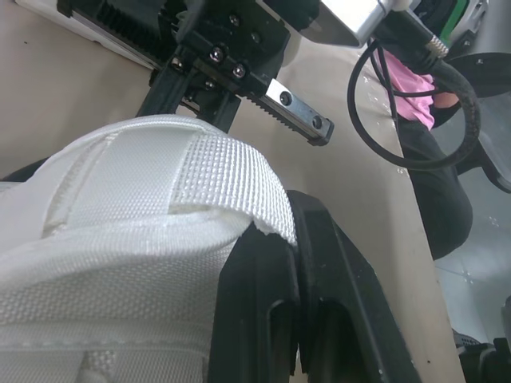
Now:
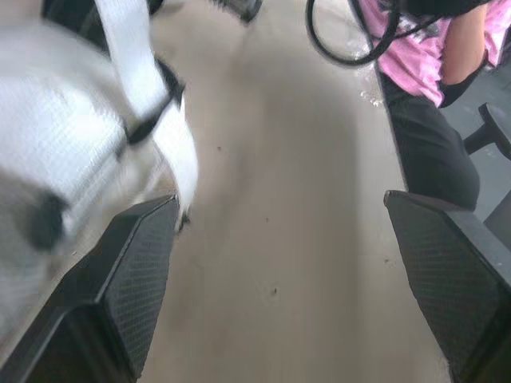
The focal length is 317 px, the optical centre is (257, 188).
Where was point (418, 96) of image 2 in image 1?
[413, 120]
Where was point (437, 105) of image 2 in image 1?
[429, 128]
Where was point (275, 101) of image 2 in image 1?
[313, 178]
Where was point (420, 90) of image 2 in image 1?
[415, 115]
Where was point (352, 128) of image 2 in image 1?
[384, 201]
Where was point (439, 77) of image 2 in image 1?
[432, 101]
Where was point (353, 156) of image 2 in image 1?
[389, 237]
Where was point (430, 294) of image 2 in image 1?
on the gripper
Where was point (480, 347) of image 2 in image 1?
on the gripper
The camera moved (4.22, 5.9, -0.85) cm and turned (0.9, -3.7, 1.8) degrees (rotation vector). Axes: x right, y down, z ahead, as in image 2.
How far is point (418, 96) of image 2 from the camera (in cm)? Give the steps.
In image 1: (413, 120)
Lens distortion: small
Without the rotation = (413, 120) rotated by (-0.9, 3.7, -1.8) degrees = (436, 118)
Disparity in y = 118 - 96 = 22 px
Pixels from centre = 118 - 188 = -70 px
Depth = (focal length * move down - pixels from centre * move ahead) / disparity = (317 * 5.9 - (-70) * (-0.85)) / 22 = (1870.3 - 59.5) / 22 = 1810.8 / 22 = 82.3 cm
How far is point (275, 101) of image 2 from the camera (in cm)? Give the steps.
In image 1: (313, 178)
Lens distortion: small
Without the rotation = (313, 178) rotated by (-0.9, 3.7, -1.8) degrees = (334, 181)
Disparity in y = 181 - 101 = 80 px
Pixels from centre = 181 - 188 = -7 px
Depth = (focal length * move down - pixels from centre * move ahead) / disparity = (317 * 5.9 - (-7) * (-0.85)) / 80 = (1870.3 - 5.95) / 80 = 1864.35 / 80 = 23.3 cm
